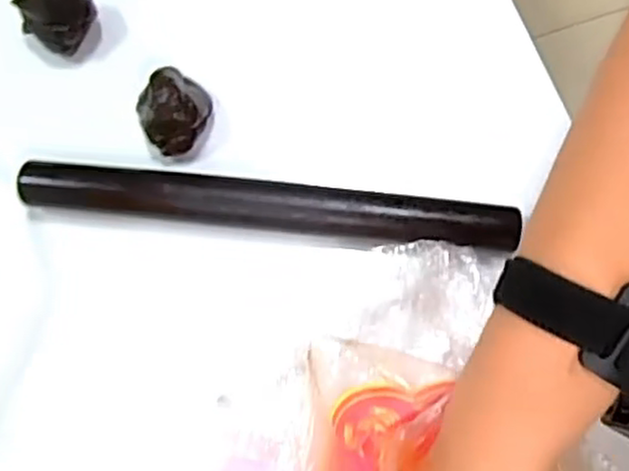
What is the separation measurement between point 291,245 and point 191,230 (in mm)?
56

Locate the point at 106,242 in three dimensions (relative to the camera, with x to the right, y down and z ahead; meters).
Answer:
(-0.116, 0.004, 0.409)

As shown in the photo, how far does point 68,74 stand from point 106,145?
0.051m

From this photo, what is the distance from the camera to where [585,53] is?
130.5cm

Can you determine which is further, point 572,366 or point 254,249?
point 254,249

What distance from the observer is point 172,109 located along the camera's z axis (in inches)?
15.23

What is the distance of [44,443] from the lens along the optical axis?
39.4 cm

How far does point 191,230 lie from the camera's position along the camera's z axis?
40.1cm

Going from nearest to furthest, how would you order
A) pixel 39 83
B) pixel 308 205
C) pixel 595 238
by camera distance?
pixel 595 238 → pixel 308 205 → pixel 39 83

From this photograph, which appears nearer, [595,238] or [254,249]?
[595,238]

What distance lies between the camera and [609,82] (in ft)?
0.828

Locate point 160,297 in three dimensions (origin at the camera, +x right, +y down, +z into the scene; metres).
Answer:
(-0.085, 0.035, 0.404)

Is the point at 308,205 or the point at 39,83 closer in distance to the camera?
the point at 308,205

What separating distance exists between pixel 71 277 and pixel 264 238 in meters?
0.112

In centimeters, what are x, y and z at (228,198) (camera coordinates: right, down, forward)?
(-4.5, -2.0, 38.5)

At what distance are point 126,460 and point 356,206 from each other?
0.603ft

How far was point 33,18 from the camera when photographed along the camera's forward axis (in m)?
0.407

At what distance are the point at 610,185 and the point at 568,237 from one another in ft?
0.076

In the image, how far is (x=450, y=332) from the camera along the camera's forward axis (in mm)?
382

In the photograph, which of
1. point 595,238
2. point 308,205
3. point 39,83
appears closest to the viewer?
point 595,238

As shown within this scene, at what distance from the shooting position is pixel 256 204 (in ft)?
1.261

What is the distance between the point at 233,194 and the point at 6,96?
0.512ft

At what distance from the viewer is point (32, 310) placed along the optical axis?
0.410m
